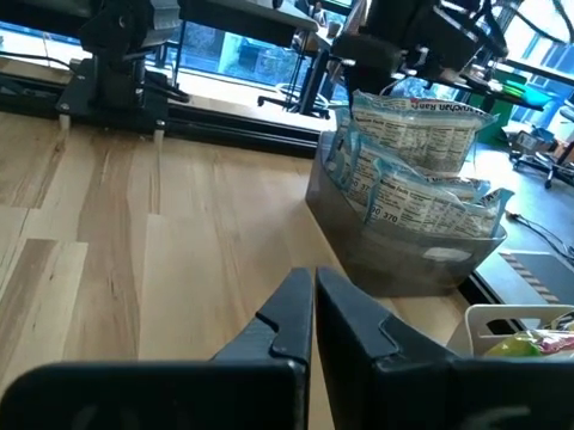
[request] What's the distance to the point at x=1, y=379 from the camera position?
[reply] The camera is 211 millimetres from the point at x=1, y=379.
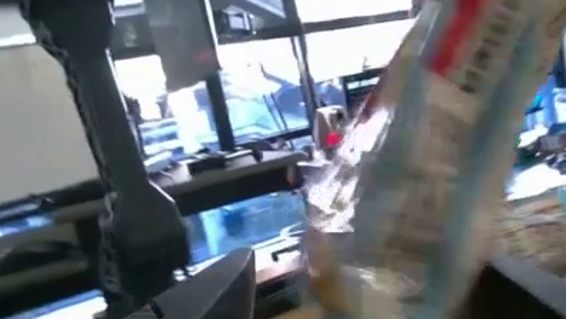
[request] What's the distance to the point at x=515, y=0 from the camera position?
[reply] The camera is 75 millimetres from the point at x=515, y=0.
